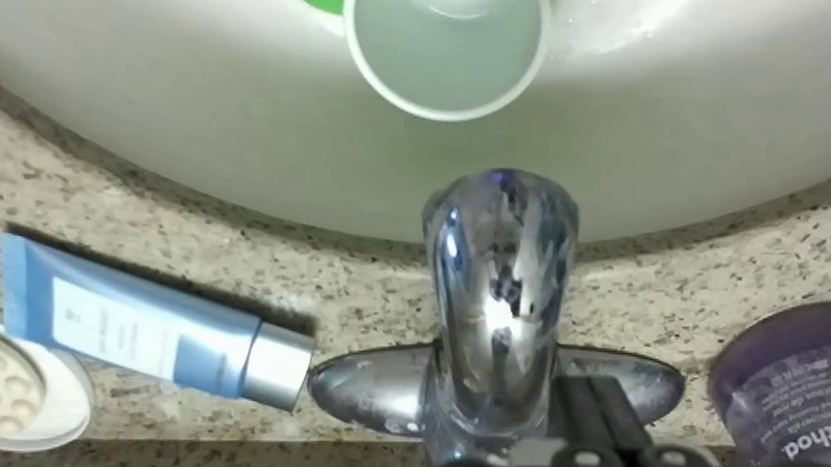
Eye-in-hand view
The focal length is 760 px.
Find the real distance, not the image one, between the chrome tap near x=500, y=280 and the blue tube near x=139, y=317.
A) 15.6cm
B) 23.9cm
A

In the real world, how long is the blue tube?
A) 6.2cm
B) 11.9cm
B

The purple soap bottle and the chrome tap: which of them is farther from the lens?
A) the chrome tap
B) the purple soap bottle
B

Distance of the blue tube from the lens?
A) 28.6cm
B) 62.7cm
A

